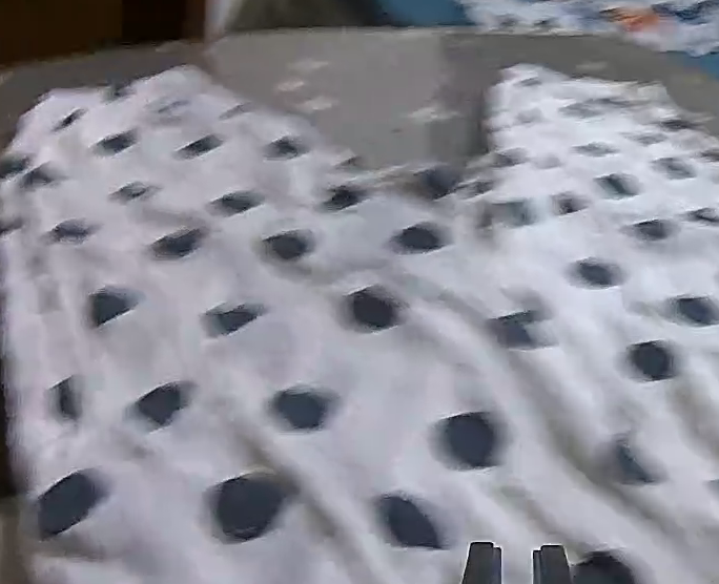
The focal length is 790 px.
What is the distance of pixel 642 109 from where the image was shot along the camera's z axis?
518 mm

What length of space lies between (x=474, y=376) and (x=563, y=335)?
0.138 feet

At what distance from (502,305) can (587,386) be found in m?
0.049

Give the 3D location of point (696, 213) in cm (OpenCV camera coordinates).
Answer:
(16.7, -4.2, 36.4)

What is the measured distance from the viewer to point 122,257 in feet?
1.013

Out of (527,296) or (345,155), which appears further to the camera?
(345,155)

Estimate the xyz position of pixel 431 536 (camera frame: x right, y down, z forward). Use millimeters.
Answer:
(16, 57, 176)

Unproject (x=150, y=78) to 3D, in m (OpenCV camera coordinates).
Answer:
(-0.138, -0.138, 0.480)

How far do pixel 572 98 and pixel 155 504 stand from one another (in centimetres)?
41.9

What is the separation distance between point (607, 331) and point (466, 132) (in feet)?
0.738

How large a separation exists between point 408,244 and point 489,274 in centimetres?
3.6

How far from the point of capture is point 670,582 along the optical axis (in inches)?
6.60

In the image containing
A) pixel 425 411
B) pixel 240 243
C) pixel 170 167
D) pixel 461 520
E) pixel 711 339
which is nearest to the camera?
pixel 461 520

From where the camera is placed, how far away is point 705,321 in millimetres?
276

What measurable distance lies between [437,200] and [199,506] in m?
0.199

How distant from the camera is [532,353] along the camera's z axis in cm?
24.8

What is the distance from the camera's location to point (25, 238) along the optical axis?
31.9cm

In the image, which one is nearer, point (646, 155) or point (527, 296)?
point (527, 296)

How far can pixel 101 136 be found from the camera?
1.363ft

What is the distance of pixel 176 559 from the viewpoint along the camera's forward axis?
0.531ft

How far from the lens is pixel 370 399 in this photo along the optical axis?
0.747 feet

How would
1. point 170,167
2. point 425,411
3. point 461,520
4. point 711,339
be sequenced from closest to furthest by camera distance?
1. point 461,520
2. point 425,411
3. point 711,339
4. point 170,167

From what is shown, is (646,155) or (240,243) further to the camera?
(646,155)
